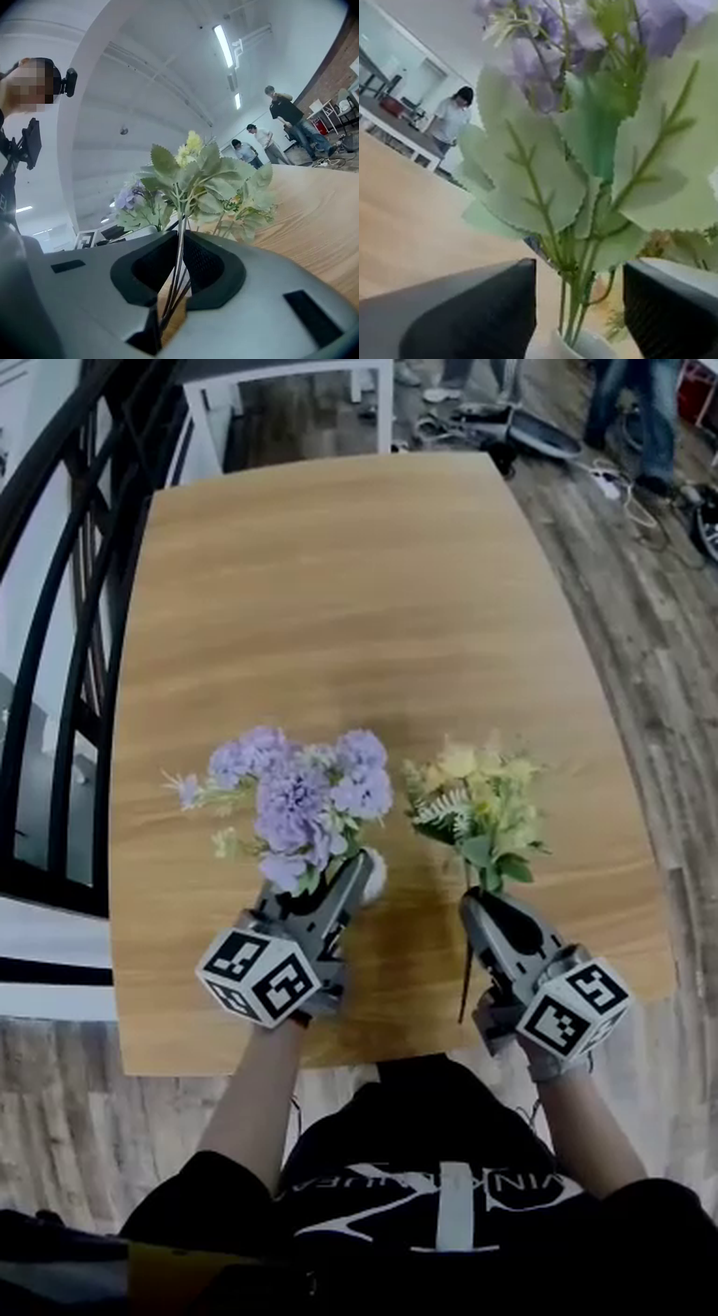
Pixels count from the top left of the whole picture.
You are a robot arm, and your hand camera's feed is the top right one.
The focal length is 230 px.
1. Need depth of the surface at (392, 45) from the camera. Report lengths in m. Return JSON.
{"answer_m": 4.64}
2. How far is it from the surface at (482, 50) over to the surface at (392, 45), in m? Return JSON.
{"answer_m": 2.27}
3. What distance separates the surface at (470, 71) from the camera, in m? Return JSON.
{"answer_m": 5.11}
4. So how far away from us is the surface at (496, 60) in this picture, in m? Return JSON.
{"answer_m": 4.98}
